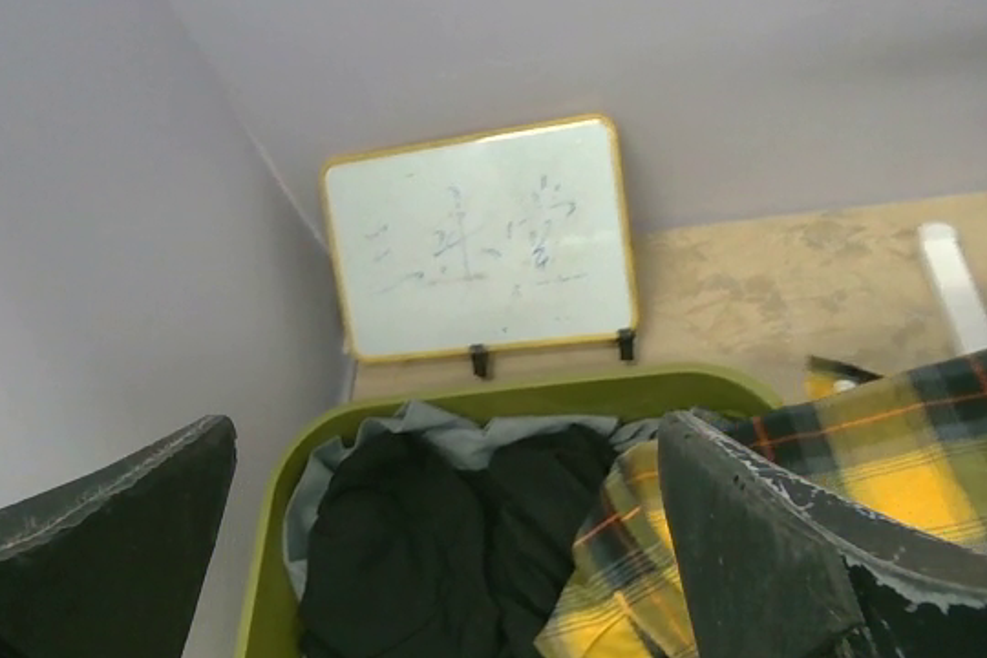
Operator: Is the width of the small whiteboard at pixel column 477, row 240 small enough for fingers that open to 10 inches?
Robot: Yep.
Operator: In terms of the image's left and right, which way does the small whiteboard at pixel column 477, row 240 go to reach the green bin at pixel column 644, row 392?
Robot: right
Operator: Which way must the green bin at pixel column 644, row 392 move to reach the black garment at pixel column 441, row 565, left or right?
Robot: left
